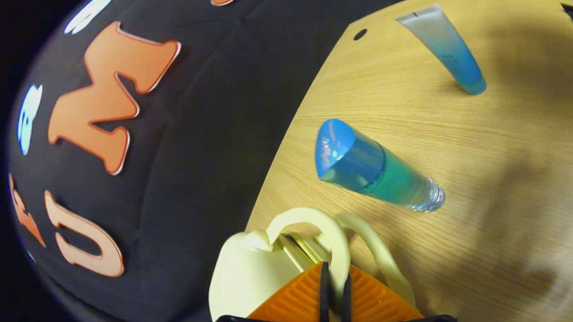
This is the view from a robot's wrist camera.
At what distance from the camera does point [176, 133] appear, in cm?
52.1 cm
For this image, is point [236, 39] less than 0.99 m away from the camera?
Yes
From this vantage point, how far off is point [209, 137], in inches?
21.9 in
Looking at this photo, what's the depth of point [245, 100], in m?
0.557 m
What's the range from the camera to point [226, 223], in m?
0.636 m
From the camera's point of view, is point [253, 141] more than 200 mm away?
Yes
